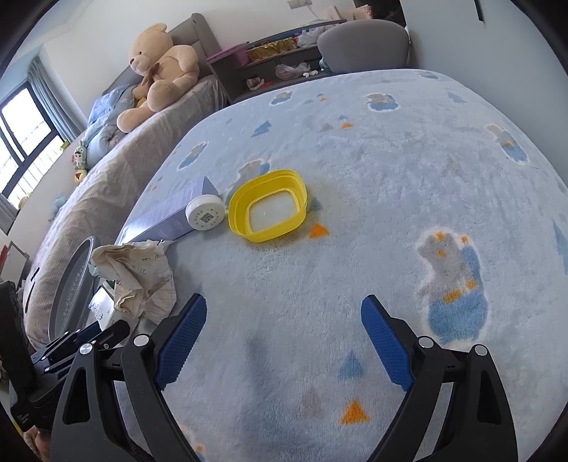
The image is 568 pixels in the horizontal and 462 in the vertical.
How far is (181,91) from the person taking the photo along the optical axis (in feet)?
3.190

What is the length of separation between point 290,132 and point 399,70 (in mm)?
379

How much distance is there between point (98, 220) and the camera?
55.7cm

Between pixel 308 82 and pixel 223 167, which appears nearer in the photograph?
pixel 223 167

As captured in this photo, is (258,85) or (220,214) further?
(258,85)

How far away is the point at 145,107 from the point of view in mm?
1048

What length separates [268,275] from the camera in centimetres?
16.2

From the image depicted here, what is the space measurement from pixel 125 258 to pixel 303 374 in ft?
0.495

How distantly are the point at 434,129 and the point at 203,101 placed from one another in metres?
1.364

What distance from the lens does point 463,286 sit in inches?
4.07

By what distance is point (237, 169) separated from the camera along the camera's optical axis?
27.2 cm

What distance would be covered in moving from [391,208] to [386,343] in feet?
0.369

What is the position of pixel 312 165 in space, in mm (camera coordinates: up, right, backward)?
(77, 29, -223)

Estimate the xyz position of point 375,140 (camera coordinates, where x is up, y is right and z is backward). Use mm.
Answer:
(110, 102, -215)

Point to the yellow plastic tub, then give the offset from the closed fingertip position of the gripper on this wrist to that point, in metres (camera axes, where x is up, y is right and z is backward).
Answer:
[268, 209], offset (0.063, -0.016, -0.075)

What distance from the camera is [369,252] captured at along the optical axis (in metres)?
0.144

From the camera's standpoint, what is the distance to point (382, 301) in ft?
0.398

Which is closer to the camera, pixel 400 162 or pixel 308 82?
pixel 400 162
